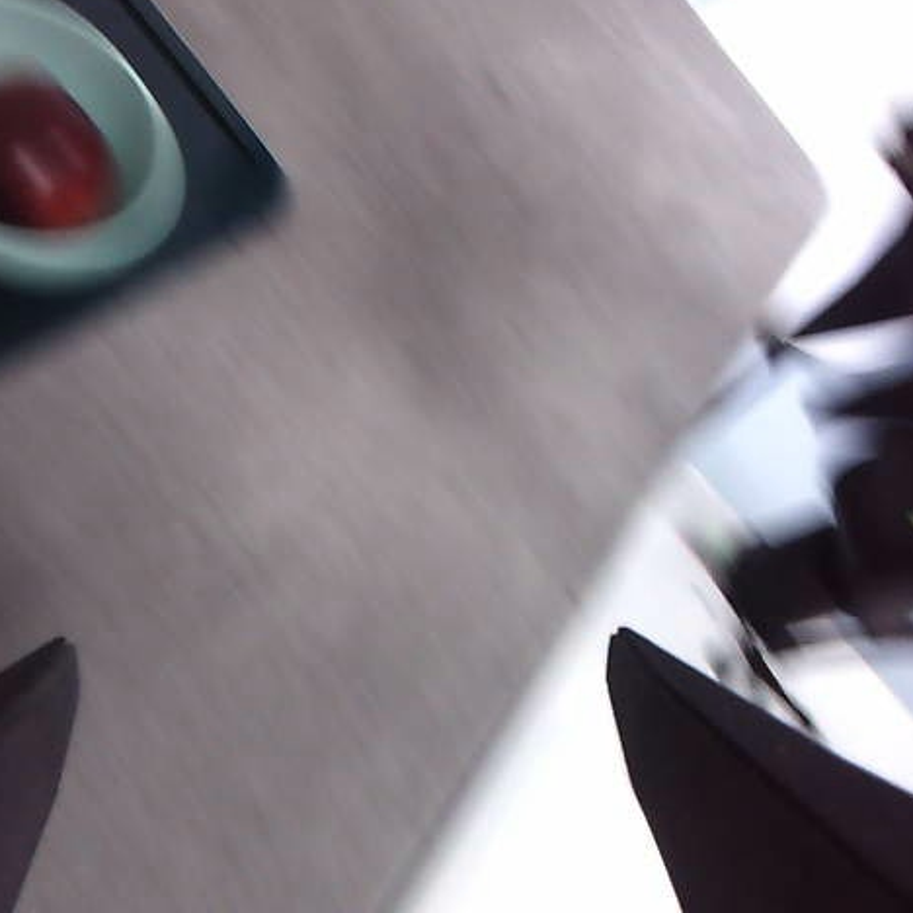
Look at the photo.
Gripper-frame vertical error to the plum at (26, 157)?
up 55 millimetres

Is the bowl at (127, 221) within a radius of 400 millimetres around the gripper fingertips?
yes

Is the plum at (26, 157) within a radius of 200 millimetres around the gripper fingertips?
no

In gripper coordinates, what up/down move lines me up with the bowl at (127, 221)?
up 30 millimetres

